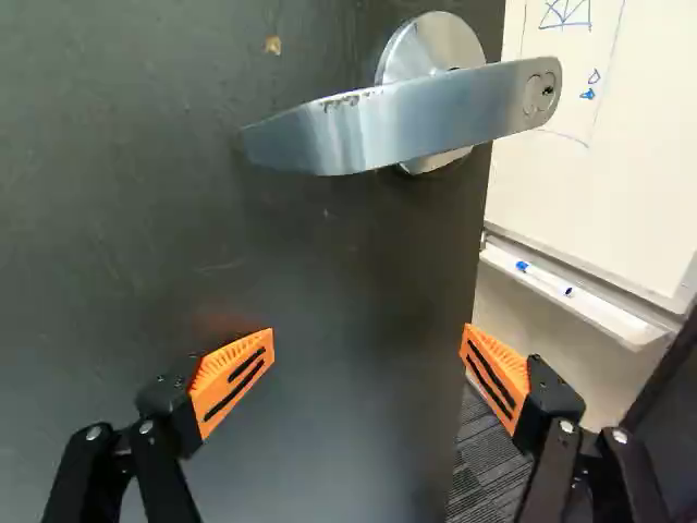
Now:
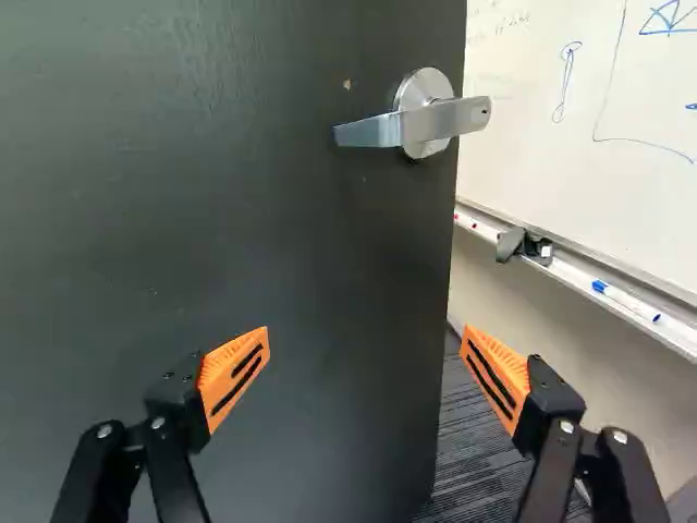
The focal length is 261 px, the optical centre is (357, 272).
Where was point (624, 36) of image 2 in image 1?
[526, 31]
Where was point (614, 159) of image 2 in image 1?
[526, 149]
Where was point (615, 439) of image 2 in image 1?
on the gripper
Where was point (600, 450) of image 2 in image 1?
on the gripper
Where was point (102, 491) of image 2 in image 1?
on the gripper
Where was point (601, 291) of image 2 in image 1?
[524, 270]
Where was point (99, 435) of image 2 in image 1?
on the gripper
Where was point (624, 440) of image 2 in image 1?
on the gripper
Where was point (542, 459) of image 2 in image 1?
on the gripper
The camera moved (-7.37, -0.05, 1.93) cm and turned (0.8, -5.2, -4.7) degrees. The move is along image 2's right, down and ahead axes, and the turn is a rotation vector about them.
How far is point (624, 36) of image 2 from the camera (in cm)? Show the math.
Same point in image 1: (526, 31)
Lens distortion: too large to triangulate
Depth by eye ~ 43.0 cm
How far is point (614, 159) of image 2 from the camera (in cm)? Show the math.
Same point in image 1: (526, 149)
Lens distortion: too large to triangulate
Depth by eye ~ 49.0 cm
